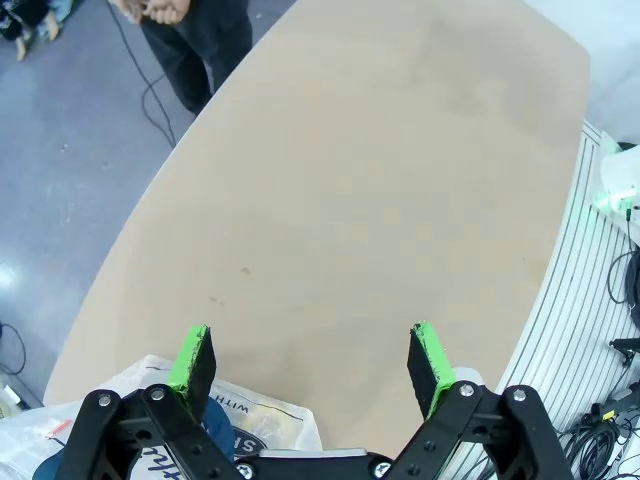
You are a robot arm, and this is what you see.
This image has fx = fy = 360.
What's the straight distance from the surface at (x=405, y=147) over to the surface at (x=24, y=123)? [cm]
Answer: 173.9
Judging from the image, how far is the surface at (x=534, y=343) from the surface at (x=220, y=59)? [cm]
Answer: 103.0
Can you tell how far the surface at (x=405, y=147) is from the camera? [cm]
Answer: 52.3
What's the length of the vector from the surface at (x=371, y=112) to the surface at (x=111, y=314)? [cm]
Answer: 48.6
depth from camera for the surface at (x=565, y=159)
[cm]
Answer: 55.5
How far off is the surface at (x=534, y=343) from whoever took this picture? [cm]
Answer: 52.5
Where along the depth axis is the surface at (x=220, y=59), counting from the camera? [cm]
Answer: 92.0
